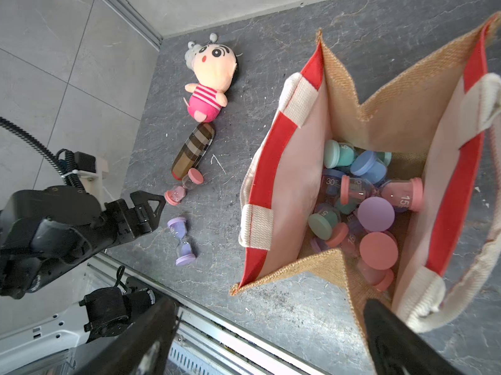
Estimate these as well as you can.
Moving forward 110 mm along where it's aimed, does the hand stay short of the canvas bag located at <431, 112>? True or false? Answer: True
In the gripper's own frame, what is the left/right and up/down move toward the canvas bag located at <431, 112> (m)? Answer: Go 0.166 m to the right and 0.055 m up.
